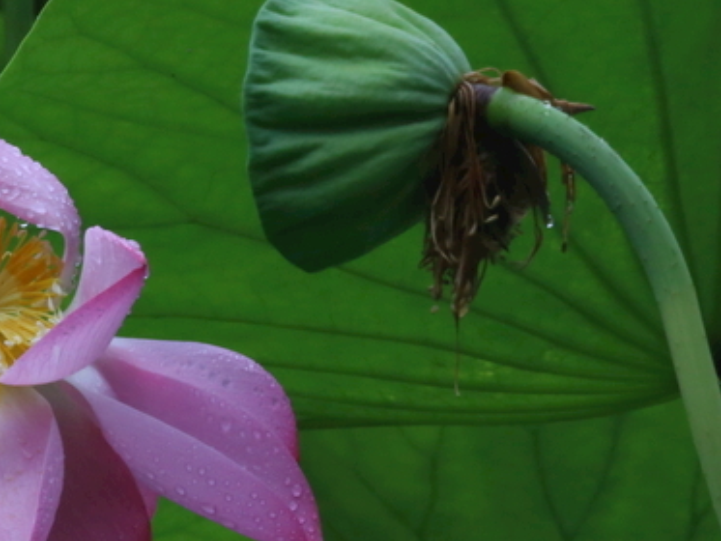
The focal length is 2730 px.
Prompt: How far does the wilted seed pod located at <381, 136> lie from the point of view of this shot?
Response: about 0.688 m

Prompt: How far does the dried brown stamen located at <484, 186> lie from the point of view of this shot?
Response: about 0.692 m

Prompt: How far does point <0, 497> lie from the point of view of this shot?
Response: about 0.668 m

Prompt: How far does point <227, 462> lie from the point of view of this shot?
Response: about 0.688 m

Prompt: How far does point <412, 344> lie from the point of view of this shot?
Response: about 0.935 m

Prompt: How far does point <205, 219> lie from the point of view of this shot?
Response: about 0.915 m

